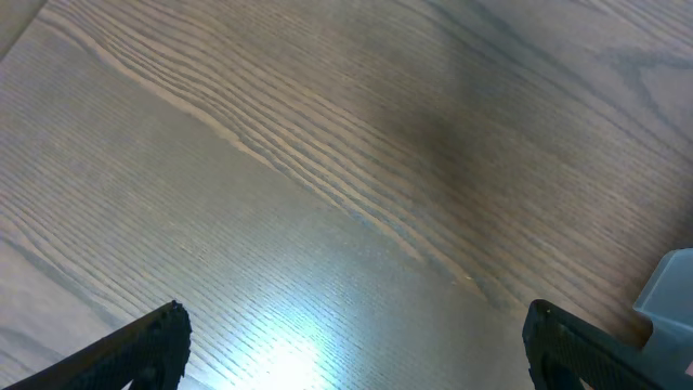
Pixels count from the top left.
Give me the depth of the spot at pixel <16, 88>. 0.340 metres
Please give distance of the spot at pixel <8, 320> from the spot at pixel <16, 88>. 0.219 metres
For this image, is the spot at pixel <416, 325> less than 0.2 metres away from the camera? no
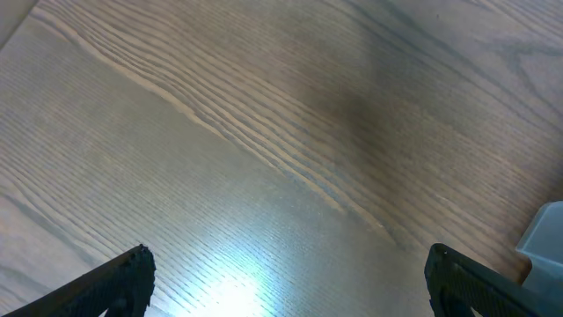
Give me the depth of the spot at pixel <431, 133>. 0.312 metres
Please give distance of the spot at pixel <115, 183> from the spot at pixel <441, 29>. 0.410 metres
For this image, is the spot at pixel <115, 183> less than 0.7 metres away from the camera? yes
